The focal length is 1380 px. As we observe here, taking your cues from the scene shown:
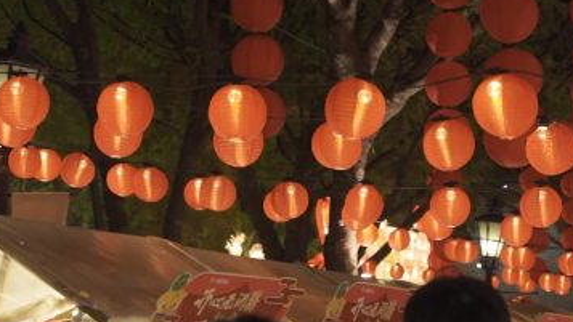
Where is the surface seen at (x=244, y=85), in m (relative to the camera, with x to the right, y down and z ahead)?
(-0.37, -0.67, 12.24)

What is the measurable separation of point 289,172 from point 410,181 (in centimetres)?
216

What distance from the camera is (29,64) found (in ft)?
38.0

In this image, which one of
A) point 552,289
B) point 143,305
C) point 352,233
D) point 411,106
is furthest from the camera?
point 552,289

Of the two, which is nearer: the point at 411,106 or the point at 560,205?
the point at 560,205

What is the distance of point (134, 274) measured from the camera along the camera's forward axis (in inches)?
403

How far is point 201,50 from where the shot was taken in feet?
55.0

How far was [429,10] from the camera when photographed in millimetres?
17637

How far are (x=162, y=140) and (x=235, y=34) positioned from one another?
425 cm

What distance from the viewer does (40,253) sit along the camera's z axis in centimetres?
948

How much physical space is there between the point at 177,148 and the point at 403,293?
1000cm

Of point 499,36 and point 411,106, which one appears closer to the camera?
point 499,36

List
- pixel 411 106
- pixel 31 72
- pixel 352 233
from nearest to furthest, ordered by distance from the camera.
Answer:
pixel 31 72 → pixel 352 233 → pixel 411 106

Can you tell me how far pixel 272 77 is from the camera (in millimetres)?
12992

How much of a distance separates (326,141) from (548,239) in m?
18.4

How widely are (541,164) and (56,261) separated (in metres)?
5.91

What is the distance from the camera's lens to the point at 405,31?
739 inches

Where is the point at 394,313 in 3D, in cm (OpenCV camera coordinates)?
(103, 146, 1310)

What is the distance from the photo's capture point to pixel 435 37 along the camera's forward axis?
45.2 ft

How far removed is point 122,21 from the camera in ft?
62.9

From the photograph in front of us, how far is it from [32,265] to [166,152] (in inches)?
523

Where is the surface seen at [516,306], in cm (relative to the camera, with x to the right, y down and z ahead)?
(351, 223, 2091)

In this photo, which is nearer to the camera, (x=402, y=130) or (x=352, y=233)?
(x=352, y=233)
